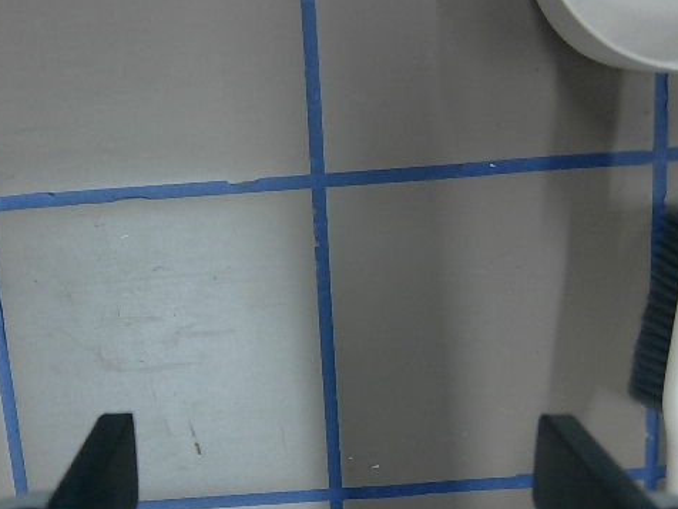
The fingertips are 32 centimeters off the table.
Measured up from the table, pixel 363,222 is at 0 centimeters.
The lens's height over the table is 47 centimeters.
